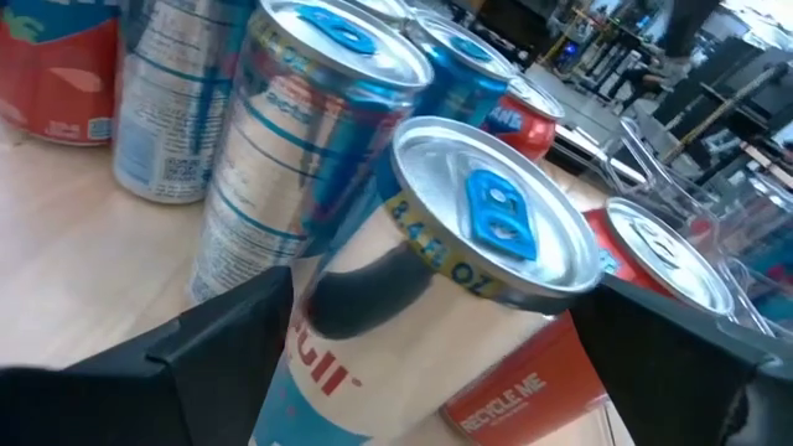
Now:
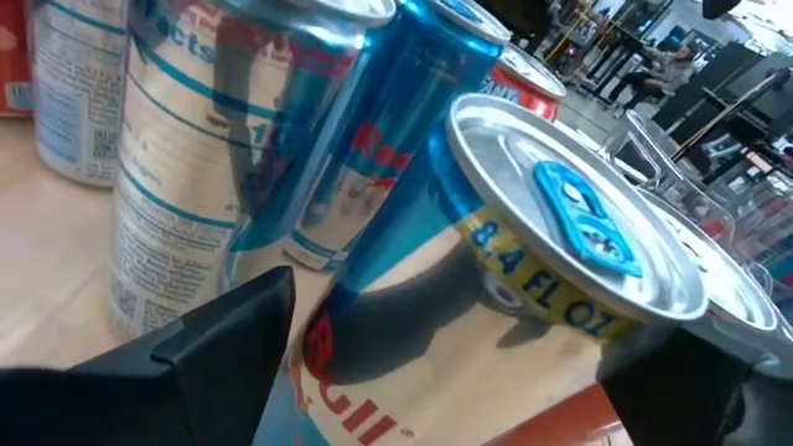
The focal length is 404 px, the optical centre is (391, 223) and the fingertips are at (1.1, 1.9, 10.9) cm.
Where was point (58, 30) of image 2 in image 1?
[145, 78]
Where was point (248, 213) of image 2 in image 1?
[315, 227]
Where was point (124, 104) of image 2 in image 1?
[226, 143]
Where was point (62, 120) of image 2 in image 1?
[141, 150]
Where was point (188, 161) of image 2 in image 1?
[273, 189]
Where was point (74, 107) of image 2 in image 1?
[154, 139]
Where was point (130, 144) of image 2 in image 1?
[231, 176]
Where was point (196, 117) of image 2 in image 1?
[280, 155]
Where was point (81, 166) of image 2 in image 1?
[152, 187]
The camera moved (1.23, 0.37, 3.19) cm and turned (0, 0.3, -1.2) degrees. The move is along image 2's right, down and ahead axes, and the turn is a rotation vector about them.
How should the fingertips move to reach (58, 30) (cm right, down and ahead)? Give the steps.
Same point in image 1: (145, 78)
Lens distortion: small
Without the rotation = (145, 78) rotated by (0, -0.3, 1.2) degrees = (145, 72)
Disparity in x = 145 - 58 = 87 px
Pixels from centre = 145 - 391 = -246 px
Depth = (focal length * move right - pixels from centre * move ahead) / disparity = (404 * 1.23 - (-246) * 3.19) / 87 = (496.92 - (-784.74)) / 87 = 1281.66 / 87 = 14.7 cm
Right of the camera = (x - centre x) * depth / focal length = (58 - 391) * 14.7 / 404 = -12.1 cm
Down from the camera = (y - centre y) * depth / focal length = (30 - 223) * 14.7 / 404 = -7.0 cm
Offset = (right, down, depth) - fingertips = (-12.1, -7.0, 14.7) - (1.1, 1.9, 10.9) = (-13.2, -8.9, 3.8) cm
Between the fingers? no
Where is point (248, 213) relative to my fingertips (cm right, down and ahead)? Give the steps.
Same point in image 1: (315, 227)
Lens distortion: small
Without the rotation = (315, 227) rotated by (0, -0.3, 1.2) degrees = (313, 225)
Disparity in x = 313 - 248 = 65 px
Pixels from centre = 313 - 391 = -78 px
Depth = (focal length * move right - pixels from centre * move ahead) / disparity = (404 * 1.23 - (-78) * 3.19) / 65 = (496.92 - (-248.82)) / 65 = 745.74 / 65 = 11.5 cm
Right of the camera = (x - centre x) * depth / focal length = (248 - 391) * 11.5 / 404 = -4.1 cm
Down from the camera = (y - centre y) * depth / focal length = (213 - 223) * 11.5 / 404 = -0.3 cm
Offset = (right, down, depth) - fingertips = (-4.1, -0.3, 11.5) - (1.1, 1.9, 10.9) = (-5.2, -2.2, 0.6) cm
Between the fingers? no
